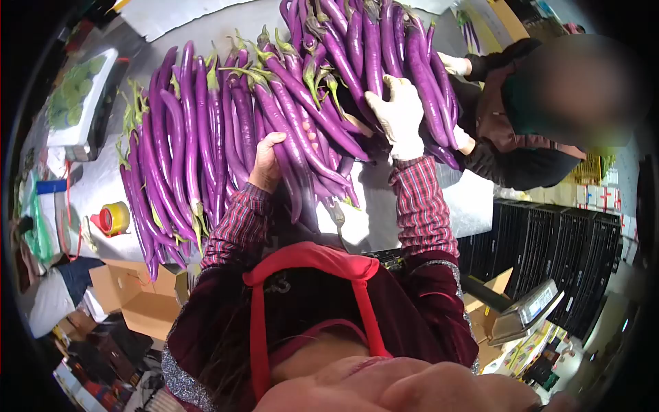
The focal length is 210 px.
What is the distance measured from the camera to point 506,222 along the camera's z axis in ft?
3.393

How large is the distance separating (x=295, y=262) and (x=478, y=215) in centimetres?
71.4

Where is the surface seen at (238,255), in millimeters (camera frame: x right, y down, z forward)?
(-175, 87, 357)

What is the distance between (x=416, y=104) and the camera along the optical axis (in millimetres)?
338

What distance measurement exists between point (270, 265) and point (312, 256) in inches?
2.39

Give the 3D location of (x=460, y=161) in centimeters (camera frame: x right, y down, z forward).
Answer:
(43.5, -16.2, 60.7)

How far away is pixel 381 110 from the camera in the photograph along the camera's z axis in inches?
13.26

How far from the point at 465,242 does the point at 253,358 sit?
1780mm

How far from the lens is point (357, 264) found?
30.8 cm

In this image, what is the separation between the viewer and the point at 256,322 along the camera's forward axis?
0.637 ft

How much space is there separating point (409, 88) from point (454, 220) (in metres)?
0.504

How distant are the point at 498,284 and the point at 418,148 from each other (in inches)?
29.02

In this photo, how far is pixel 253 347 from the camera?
166 millimetres

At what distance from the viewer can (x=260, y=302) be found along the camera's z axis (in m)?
0.220

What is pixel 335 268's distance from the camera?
0.279 metres

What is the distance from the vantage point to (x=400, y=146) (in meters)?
0.344

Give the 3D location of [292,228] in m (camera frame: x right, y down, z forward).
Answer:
(-0.109, 0.055, 0.578)
